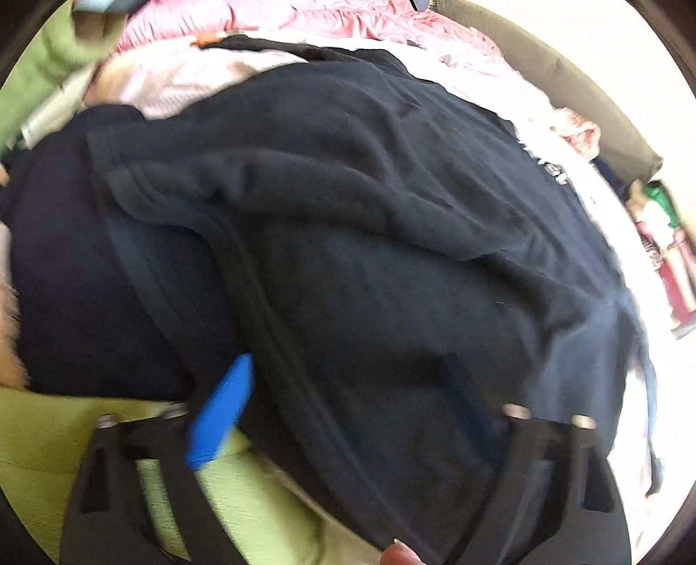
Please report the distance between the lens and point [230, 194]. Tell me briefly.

About 0.098 metres.

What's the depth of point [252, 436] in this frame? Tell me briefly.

Close to 0.078 metres.

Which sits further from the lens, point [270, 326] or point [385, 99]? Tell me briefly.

I think point [385, 99].

